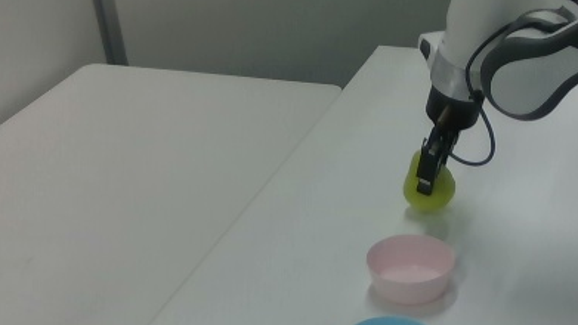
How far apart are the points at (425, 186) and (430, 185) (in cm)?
1.0
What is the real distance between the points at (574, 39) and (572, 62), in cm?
2.6
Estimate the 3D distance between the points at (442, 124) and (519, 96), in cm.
19.8
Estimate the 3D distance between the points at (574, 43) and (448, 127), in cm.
26.3
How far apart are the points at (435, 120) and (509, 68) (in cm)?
21.0
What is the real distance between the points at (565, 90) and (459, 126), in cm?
21.6
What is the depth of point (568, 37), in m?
0.985
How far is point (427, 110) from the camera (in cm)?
123.1
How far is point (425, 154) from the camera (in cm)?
122.8
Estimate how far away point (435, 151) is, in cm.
122.7
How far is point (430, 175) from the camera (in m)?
1.256
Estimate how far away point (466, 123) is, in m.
1.218
